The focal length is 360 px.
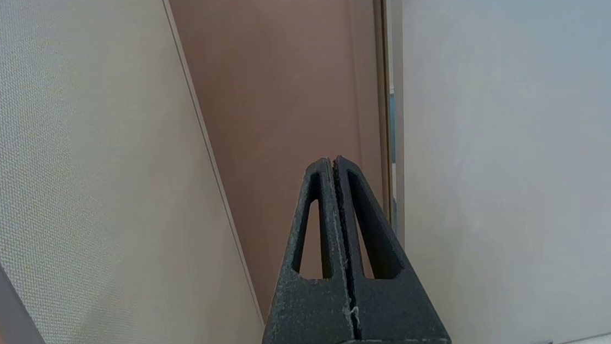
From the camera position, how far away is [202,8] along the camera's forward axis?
518 millimetres

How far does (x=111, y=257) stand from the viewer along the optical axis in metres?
0.252

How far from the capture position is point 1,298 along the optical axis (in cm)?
17.2

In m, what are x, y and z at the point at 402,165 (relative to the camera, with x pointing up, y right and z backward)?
(0.010, 0.157, -0.577)

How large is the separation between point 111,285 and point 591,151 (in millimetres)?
698

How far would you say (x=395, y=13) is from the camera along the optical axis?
479 millimetres

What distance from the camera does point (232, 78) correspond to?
568mm

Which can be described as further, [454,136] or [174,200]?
[454,136]

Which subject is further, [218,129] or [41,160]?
[218,129]

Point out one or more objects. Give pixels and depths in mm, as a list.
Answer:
- beige cabinet (69,176): 223 mm
- pinkish wall (278,93): 583 mm
- door (512,149): 572 mm

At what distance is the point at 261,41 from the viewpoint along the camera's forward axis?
0.544 meters

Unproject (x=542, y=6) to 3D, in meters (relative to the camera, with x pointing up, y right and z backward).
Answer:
(0.218, 0.312, -0.479)

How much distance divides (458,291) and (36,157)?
28.74 inches

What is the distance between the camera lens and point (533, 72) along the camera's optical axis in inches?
20.40

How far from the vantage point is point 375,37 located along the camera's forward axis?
0.523m

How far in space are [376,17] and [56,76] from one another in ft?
1.359

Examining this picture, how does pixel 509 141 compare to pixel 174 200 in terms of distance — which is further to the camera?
pixel 509 141

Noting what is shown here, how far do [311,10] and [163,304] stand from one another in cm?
43.5
